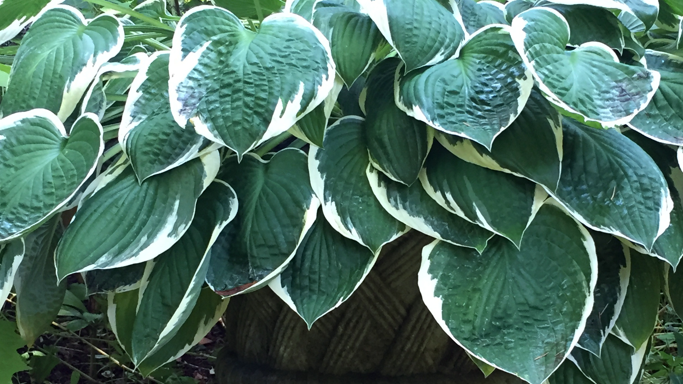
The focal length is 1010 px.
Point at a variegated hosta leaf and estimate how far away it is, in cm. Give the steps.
Location: (180, 272)
Edges: (135, 365), (226, 186)
Size in pixels = sqrt((226 - 135)^2 + (365 - 186)^2) = 201 px
Real size: about 23.8 cm
Distance = focal length * real size / size in pixels = 1010 * 23.8 / 201 = 119.6 cm
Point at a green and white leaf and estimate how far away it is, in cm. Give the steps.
Location: (133, 216)
Edges: (56, 262), (219, 161)
Size in pixels = sqrt((219 - 56)^2 + (262 - 161)^2) = 192 px
Real size: about 22.0 cm
Distance = focal length * real size / size in pixels = 1010 * 22.0 / 192 = 115.7 cm
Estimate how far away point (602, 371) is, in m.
1.344
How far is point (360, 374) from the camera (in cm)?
147.5
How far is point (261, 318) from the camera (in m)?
1.492
